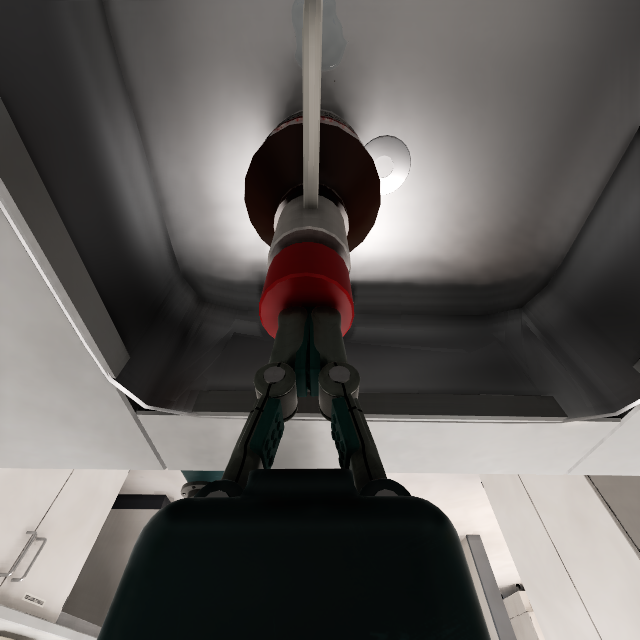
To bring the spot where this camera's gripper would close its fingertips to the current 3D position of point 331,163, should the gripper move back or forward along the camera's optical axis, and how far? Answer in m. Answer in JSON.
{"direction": "forward", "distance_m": 0.086}

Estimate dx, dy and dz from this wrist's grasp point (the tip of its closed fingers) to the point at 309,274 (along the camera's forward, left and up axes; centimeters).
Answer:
(-0.4, 0.0, 2.4)

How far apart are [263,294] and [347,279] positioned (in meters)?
0.037

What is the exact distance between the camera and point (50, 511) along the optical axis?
51.50 inches

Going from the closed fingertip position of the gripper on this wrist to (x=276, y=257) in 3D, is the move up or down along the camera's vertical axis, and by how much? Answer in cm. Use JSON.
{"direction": "up", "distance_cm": 3.5}

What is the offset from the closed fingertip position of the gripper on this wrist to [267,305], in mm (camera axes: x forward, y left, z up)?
(4, 17, 13)

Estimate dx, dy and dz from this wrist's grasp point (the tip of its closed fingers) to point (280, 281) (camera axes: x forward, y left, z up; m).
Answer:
(-0.003, 0.011, 0.022)

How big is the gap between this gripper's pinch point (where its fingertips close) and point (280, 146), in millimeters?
159

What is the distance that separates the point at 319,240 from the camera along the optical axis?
0.493 feet

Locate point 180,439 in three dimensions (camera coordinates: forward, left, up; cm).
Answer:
(36.1, 16.5, -14.1)

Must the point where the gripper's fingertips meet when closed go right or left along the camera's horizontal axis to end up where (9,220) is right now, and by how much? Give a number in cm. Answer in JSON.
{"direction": "left", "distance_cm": 19.8}

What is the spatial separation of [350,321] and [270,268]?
0.140 ft

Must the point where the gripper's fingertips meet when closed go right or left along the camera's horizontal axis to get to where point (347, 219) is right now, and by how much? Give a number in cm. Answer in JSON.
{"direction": "right", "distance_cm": 2.2}

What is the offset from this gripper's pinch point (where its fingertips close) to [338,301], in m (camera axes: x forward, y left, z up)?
(0.003, -0.011, 0.014)

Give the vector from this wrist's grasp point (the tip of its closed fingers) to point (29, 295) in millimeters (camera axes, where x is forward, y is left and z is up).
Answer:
(116, 220, 26)

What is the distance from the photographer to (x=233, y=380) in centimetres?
37.3

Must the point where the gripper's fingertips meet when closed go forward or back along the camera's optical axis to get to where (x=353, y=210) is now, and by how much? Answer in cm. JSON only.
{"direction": "forward", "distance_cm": 9.8}

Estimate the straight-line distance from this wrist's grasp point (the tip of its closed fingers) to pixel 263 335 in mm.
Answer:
331

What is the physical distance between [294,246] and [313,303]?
0.030 m

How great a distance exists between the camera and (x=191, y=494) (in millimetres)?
564
